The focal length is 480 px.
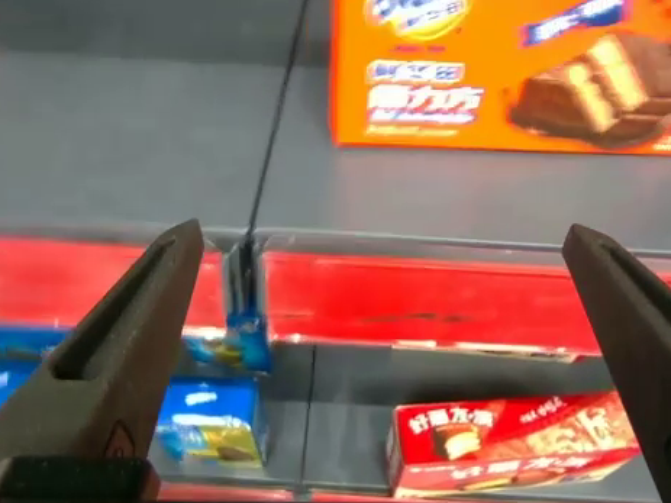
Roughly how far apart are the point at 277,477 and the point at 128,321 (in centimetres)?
49.5

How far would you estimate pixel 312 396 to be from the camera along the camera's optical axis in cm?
57.8

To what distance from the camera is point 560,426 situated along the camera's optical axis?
1.473ft

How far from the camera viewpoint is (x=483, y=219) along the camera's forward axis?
0.688 feet

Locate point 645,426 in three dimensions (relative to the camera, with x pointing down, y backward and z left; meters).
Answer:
(0.033, -0.088, -0.059)

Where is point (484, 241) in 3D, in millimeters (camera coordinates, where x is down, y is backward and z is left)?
(-4, -201, -64)

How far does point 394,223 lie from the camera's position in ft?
0.685

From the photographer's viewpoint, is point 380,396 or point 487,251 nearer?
point 487,251

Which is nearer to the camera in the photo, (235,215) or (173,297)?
(173,297)

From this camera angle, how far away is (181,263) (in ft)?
0.356

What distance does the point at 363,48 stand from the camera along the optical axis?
20.0 cm

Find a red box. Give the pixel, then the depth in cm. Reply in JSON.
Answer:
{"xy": [515, 435], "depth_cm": 44.5}

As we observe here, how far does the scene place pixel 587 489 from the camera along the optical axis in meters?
0.509

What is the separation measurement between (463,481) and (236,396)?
23.9cm

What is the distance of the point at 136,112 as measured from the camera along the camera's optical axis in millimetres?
258

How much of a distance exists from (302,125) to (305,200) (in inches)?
2.16

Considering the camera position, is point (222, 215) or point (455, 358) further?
point (455, 358)

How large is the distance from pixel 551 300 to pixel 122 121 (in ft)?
0.753
